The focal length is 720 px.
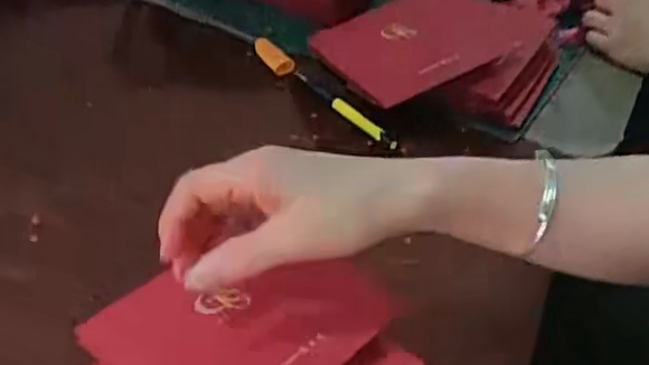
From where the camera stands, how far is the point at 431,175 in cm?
37.0

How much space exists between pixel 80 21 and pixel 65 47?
0.033m

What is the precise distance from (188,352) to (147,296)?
5.1 centimetres

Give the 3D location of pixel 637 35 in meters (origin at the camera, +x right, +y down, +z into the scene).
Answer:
(0.308, -0.145, 0.706)

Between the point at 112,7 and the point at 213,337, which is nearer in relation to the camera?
the point at 213,337

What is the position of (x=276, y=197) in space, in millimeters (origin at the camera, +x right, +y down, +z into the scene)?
(-22, 7, 339)

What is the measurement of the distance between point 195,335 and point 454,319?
0.169 meters

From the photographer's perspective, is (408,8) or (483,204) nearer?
(483,204)

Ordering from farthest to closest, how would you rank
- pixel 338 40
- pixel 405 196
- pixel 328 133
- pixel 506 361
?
pixel 338 40 > pixel 328 133 > pixel 506 361 > pixel 405 196

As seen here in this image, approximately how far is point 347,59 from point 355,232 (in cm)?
44.0

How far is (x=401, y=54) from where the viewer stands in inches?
29.12

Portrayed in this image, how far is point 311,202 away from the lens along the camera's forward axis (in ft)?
1.137

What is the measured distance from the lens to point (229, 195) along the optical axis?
0.343 m

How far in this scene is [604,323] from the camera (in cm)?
46.2

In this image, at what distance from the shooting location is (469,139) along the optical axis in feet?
2.040

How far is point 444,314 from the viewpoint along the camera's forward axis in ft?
1.513

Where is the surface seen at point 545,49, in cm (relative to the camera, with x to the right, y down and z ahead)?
(21.1, -12.6, 68.4)

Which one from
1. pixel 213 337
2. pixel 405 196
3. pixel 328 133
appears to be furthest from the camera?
pixel 328 133

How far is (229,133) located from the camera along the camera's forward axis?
712 mm

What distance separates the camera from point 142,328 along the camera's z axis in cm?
41.5

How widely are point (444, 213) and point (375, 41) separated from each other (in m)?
0.399

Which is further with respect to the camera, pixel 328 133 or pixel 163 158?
pixel 163 158

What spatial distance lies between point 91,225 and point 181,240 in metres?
0.202
